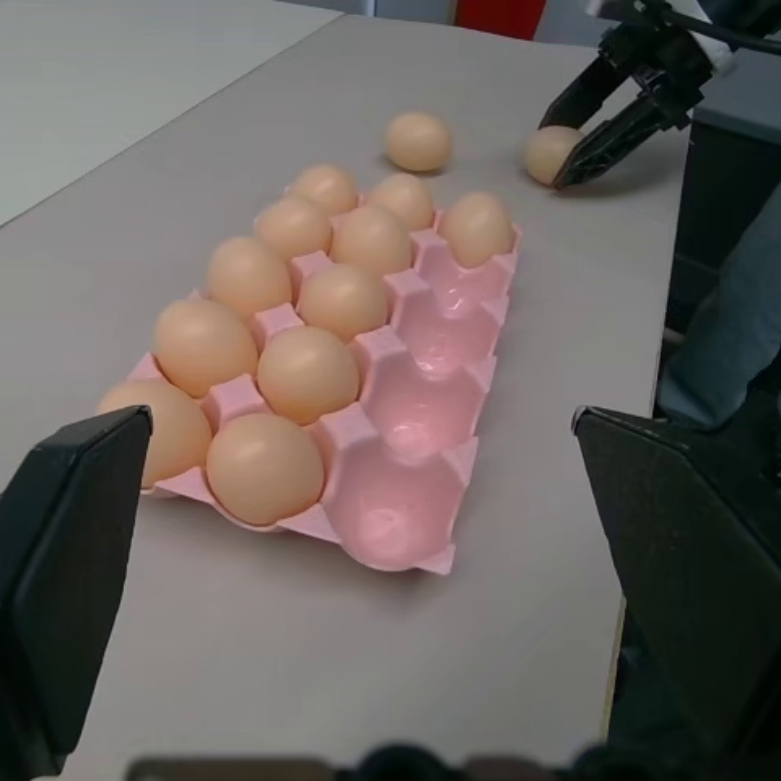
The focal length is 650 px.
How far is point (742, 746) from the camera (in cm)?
6.6
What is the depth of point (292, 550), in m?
0.22
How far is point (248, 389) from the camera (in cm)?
23.9
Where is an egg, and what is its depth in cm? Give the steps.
Pixel: (264, 467)
Endpoints: (214, 492), (313, 442)
Span in pixels = √((313 - 214)² + (492 - 442)²) = 111 px
Physical span ≈ 3.8 cm
Distance from the camera = focal length · physical span / span in pixels = 650 · 3.8 / 111 = 22.3 cm
